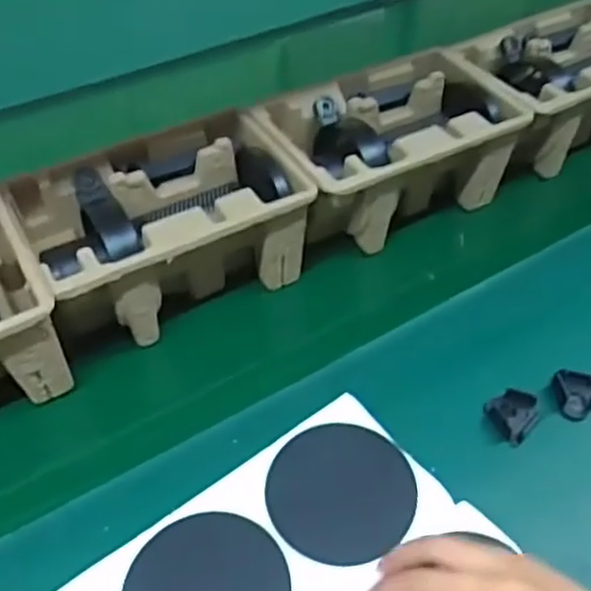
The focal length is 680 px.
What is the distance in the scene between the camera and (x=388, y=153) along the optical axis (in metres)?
0.59

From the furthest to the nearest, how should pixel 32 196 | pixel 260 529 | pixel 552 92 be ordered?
pixel 552 92 → pixel 32 196 → pixel 260 529

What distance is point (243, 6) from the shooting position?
106.0 centimetres

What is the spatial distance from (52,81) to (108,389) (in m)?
0.65

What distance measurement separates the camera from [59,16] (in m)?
1.04

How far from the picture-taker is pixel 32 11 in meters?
1.03

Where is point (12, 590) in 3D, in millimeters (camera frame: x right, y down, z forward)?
(-182, 190, 448)

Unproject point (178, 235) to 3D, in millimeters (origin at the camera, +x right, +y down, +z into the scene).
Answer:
(-88, -45, 514)

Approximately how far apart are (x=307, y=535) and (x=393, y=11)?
877 millimetres

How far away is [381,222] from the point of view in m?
0.62

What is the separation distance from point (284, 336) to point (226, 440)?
0.15 metres

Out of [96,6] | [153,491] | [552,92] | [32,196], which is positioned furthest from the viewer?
[96,6]

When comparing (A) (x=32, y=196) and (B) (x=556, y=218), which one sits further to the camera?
(B) (x=556, y=218)

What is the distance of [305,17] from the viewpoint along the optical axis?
1.05 m

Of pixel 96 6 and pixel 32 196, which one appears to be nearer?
pixel 32 196

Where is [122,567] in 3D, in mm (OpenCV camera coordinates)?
(-101, 159, 403)

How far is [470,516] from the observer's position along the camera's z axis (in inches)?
16.75

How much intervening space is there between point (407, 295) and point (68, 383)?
0.34m

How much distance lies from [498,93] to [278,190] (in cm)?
24.0

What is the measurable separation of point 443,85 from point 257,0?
0.51 meters

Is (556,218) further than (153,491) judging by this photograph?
Yes

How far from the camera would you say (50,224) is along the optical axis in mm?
572

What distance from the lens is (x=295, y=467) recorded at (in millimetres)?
445
